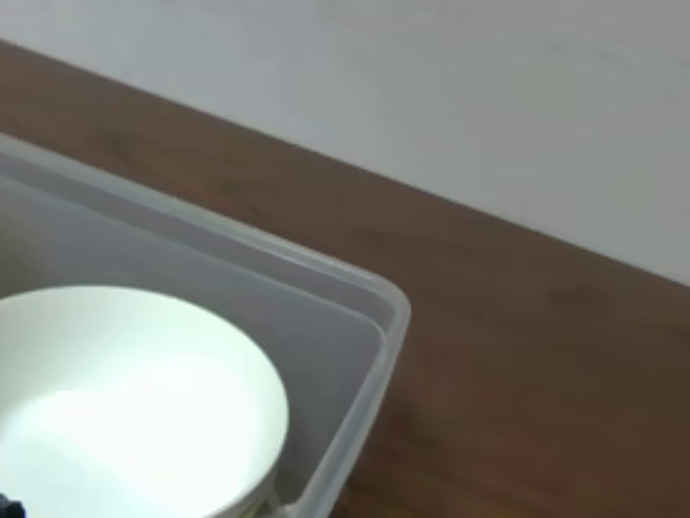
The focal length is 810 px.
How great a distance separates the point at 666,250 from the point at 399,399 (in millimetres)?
279

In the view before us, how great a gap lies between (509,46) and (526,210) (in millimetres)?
121

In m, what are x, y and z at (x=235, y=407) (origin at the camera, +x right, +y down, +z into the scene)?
(-0.035, 0.049, 0.269)

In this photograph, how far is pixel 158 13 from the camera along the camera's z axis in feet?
2.08

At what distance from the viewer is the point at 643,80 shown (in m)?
0.53

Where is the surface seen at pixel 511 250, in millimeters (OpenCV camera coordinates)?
(121, -6, 574)

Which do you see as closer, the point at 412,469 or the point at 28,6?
the point at 412,469

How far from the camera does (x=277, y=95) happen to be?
62.8 cm

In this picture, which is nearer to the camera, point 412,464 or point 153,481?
point 153,481

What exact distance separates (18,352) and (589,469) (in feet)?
0.86

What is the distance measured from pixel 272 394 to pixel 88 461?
0.06 metres

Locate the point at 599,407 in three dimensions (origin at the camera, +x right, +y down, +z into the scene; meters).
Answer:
(0.140, 0.082, 0.433)

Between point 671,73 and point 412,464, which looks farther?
point 671,73

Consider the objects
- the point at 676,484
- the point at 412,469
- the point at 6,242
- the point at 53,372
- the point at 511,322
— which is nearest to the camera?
the point at 53,372

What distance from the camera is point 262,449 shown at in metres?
0.25

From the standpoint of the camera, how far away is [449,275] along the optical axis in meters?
0.53

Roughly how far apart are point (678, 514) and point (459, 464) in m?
0.11

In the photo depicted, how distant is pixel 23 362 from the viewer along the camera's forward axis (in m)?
0.28

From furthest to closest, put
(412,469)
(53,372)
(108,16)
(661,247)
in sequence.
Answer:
(108,16) > (661,247) > (412,469) > (53,372)

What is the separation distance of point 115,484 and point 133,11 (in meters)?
0.47

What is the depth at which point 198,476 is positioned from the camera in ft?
0.79

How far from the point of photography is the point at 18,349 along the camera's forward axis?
278 mm

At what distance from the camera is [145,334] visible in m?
0.29
